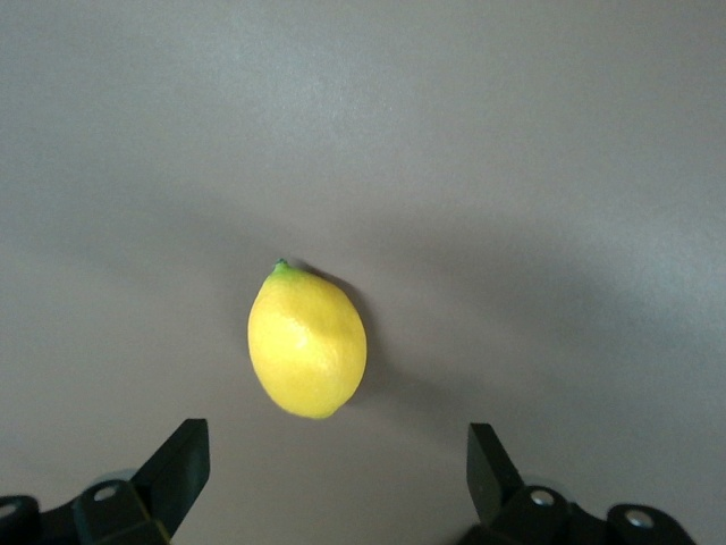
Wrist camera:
Operator: Give me the depth of the spot at pixel x=365, y=221. I need it in centimetres. Format: JSON
Robot: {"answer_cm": 26.5}
Operator: Guess how far the spot at pixel x=495, y=307 is from the lens. I need it in centimetres. Format: JSON
Robot: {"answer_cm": 26.8}
Operator: How far is the spot at pixel x=168, y=203 from me, looking through this camera in centimetres? Format: JSON
Robot: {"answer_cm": 27.4}
Operator: Give me the range from the camera to the spot at pixel x=617, y=496. I need it in centimetres. Format: JSON
Robot: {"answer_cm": 28.7}
Operator: Work out how far the spot at pixel x=596, y=441 is from the camera's viewpoint. I need it in centimetres. Format: JSON
Robot: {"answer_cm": 28.0}
Operator: Q: distance between the spot at pixel x=596, y=441 and the spot at pixel x=28, y=294 in centimetres? Format: JSON
Robot: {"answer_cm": 38.9}
Operator: Could you estimate how far the spot at pixel x=28, y=294 is from the camera in centimetres? Format: JSON
Robot: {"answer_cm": 29.7}
